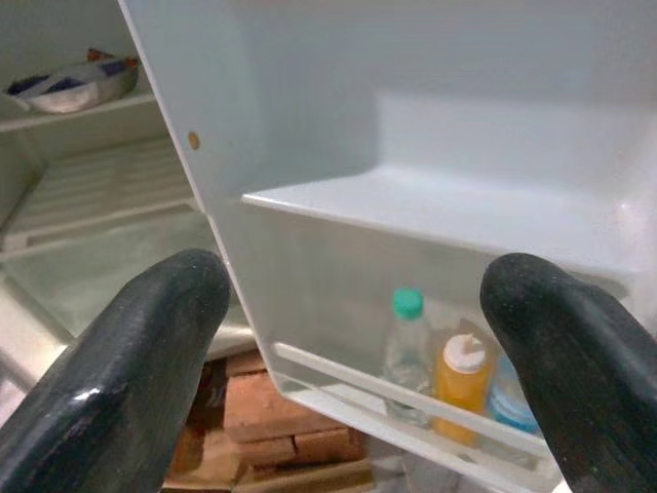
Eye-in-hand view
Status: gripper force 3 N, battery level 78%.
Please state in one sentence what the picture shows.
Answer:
The picture shows the interior of an open refrigerator, with bottles in the lower door rack and two dark gripper fingers in the foreground.
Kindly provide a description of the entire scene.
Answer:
A white appliance door stands open, with an empty upper shelf and several bottles behind a rail in its lower section, including a clear one with a green cap and one with yellow-orange contents. To the left, the main compartment has shelves, the upper of which holds a shallow metallic bowl with some items in it. Reddish-brown bricks are visible beneath the appliance, and two black gripper fingers extend into view from the lower corners.
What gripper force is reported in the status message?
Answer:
The reported gripper force is 3 N.
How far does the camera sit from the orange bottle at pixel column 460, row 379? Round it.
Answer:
about 0.43 metres
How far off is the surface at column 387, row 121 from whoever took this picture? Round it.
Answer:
about 0.35 metres
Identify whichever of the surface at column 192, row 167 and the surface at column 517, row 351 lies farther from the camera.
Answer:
the surface at column 192, row 167
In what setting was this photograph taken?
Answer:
At an open refrigerator.
